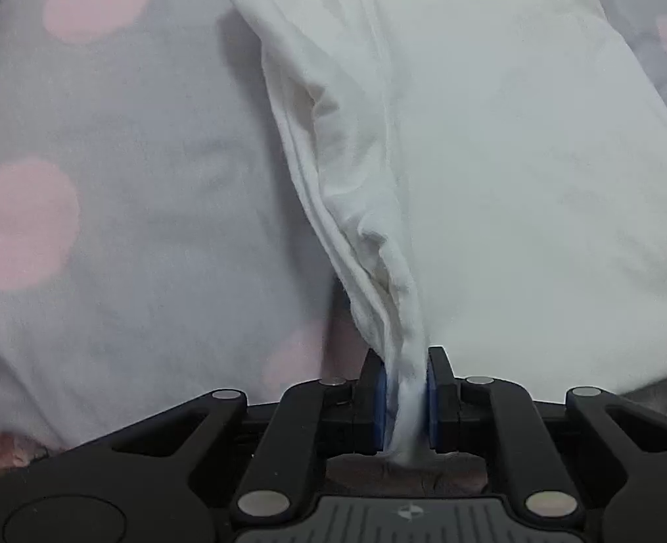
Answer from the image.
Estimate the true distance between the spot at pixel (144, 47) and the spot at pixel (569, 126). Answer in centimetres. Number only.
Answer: 23.7
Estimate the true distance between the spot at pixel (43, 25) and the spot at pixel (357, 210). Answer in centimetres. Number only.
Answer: 24.9
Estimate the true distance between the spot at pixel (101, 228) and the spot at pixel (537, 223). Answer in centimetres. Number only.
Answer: 20.0
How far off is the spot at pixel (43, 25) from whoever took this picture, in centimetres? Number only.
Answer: 24.3
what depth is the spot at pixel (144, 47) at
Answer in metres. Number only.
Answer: 0.252
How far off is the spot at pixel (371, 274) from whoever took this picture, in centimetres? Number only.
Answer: 15.1
